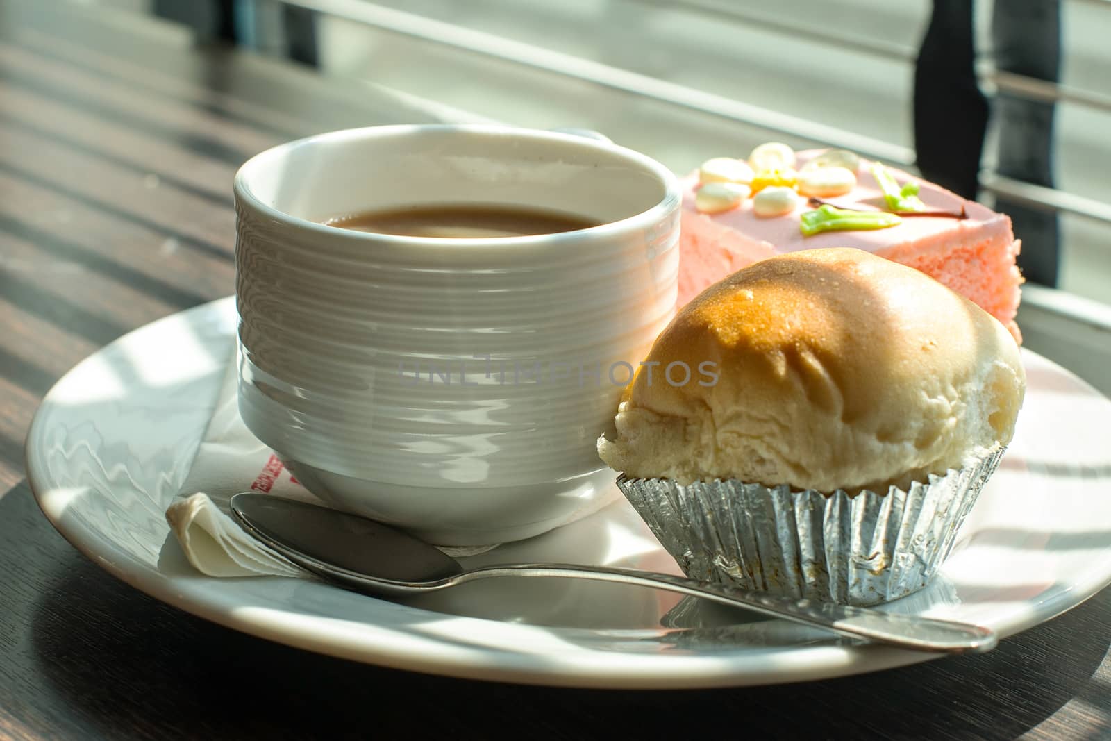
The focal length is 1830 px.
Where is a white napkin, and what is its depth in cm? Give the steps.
Position in the image: (229, 478)
Edge pixels: (192, 468), (472, 555)
Size in pixels = √((472 − 192)² + (555 − 468)²) = 293 px
Actual size ≈ 5.5 cm
Depth = focal length × actual size ÷ size in pixels = 1830 × 5.5 ÷ 293 = 34.4 cm
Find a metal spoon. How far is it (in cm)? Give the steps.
Position in the image: (437, 571)
Edge pixels: (231, 510), (992, 644)
Size in pixels = √((992 − 231)² + (644 − 510)²) = 773 px
Actual size ≈ 13.5 cm
Depth = focal length × actual size ÷ size in pixels = 1830 × 13.5 ÷ 773 = 32.0 cm
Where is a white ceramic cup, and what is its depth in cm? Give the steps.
Position in the image: (448, 322)
Edge pixels: (241, 362), (675, 279)
Size in pixels = √((675 − 241)² + (362 − 279)²) = 442 px
Actual size ≈ 7.8 cm
Depth = focal length × actual size ÷ size in pixels = 1830 × 7.8 ÷ 442 = 32.3 cm
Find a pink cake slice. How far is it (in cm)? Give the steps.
Position in the image: (905, 244)
Edge pixels: (682, 230), (1016, 250)
Size in pixels = √((1016 − 682)² + (250 − 230)²) = 335 px
Actual size ≈ 7.6 cm
Depth = focal length × actual size ÷ size in pixels = 1830 × 7.6 ÷ 335 = 41.5 cm
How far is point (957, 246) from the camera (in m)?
0.412
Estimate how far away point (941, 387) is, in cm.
31.2
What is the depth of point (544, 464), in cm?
32.7
